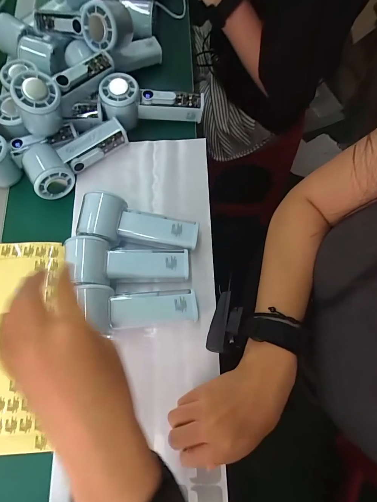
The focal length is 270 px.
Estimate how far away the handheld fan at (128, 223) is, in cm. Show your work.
Endpoints: (80, 211), (197, 238)
Physical size: about 15.7 cm
Size in pixels = sqrt((197 - 80)^2 + (238 - 211)^2) = 120 px
Depth = focal length * physical size / size in pixels = 270 * 15.7 / 120 = 35.3 cm
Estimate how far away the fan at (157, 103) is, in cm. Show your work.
Endpoints: (98, 94), (200, 122)
Physical size: about 16.1 cm
Size in pixels = sqrt((200 - 98)^2 + (122 - 94)^2) = 106 px
Depth = focal length * physical size / size in pixels = 270 * 16.1 / 106 = 41.0 cm
